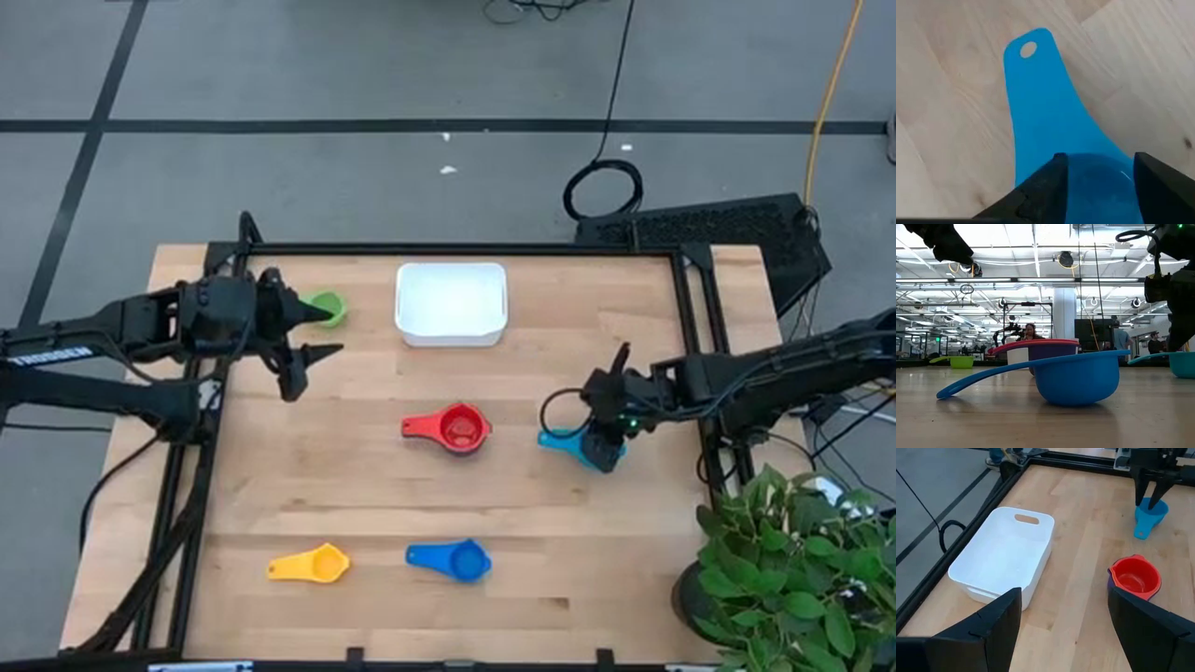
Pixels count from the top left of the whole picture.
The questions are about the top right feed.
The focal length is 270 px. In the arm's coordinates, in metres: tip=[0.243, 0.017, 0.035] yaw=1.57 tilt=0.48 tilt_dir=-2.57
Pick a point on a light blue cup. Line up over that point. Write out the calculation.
Light blue cup: pixel (1047, 132)
Spot straight below the gripper: (1110, 155)
Gap right in the image ~ -0.032 m
Gap up in the image ~ 0.011 m
Image right, in the arm's axes = (cos(yaw), sin(yaw)) = (cos(1.57), sin(1.57)) = (0.001, 1.000)
Image up, in the arm's axes = (-sin(yaw), cos(yaw)) = (-1.000, 0.001)
Move = gap right * image right + gap up * image up = -0.032 * (0.001, 1.000) + 0.011 * (-1.000, 0.001) = (-0.011, -0.032) m
New position = tip + move = (0.243, 0.017) + (-0.011, -0.032) = (0.232, -0.015) m
Length of the move = sqrt((-0.011)**2 + (-0.032)**2) = 0.034 m
Lined up to begin with (within 0.02 m)? 0.034 >= 0.02, so no
